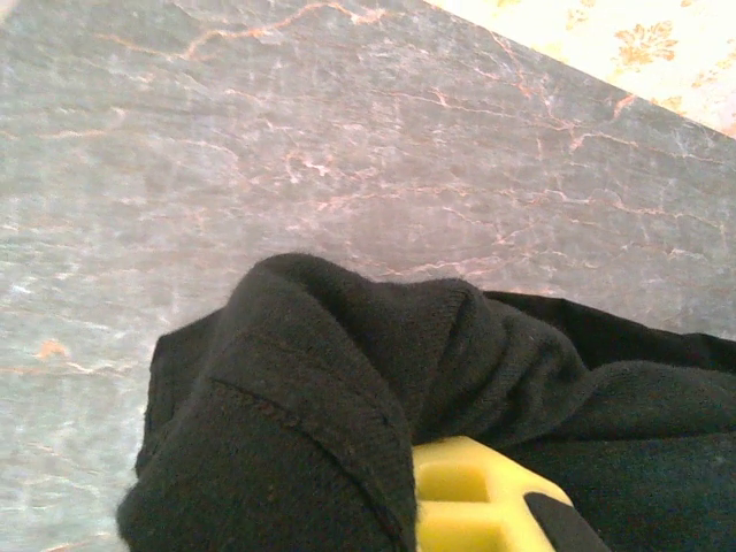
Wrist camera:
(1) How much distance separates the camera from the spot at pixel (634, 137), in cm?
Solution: 44.8 centimeters.
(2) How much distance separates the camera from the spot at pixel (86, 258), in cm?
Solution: 34.3 centimeters.
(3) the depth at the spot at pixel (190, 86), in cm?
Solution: 39.0 centimeters.
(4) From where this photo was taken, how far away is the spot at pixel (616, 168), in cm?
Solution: 43.6 centimeters.
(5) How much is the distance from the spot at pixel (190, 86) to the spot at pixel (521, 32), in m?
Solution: 0.329 meters.
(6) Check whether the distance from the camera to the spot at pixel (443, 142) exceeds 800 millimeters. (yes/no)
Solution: No.
